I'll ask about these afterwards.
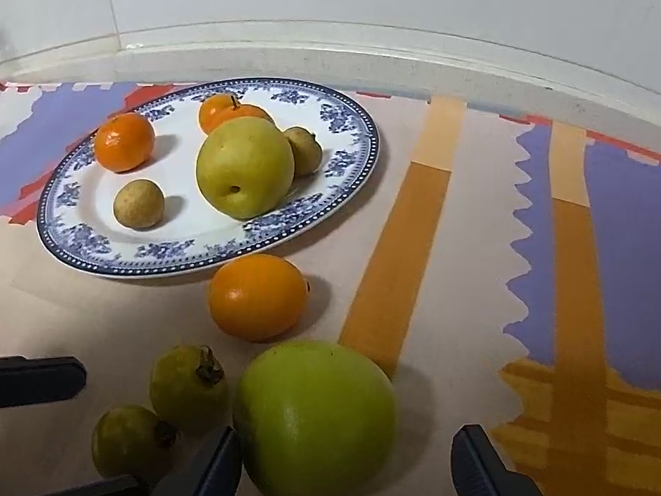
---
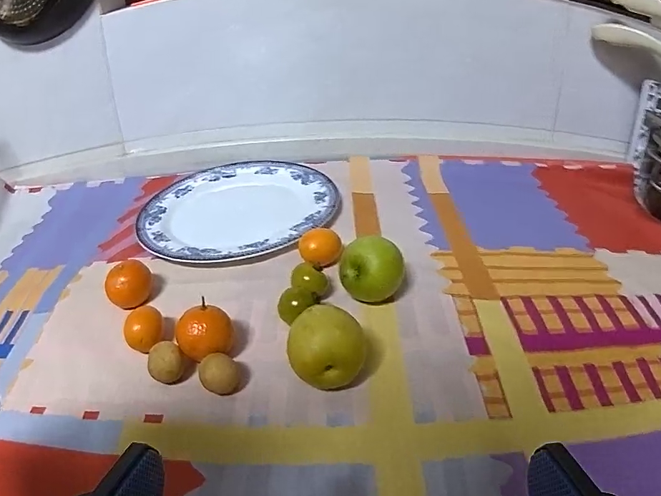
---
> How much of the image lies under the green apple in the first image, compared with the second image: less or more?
More
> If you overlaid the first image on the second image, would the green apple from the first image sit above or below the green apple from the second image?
Above
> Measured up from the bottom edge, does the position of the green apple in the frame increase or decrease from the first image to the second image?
Decrease
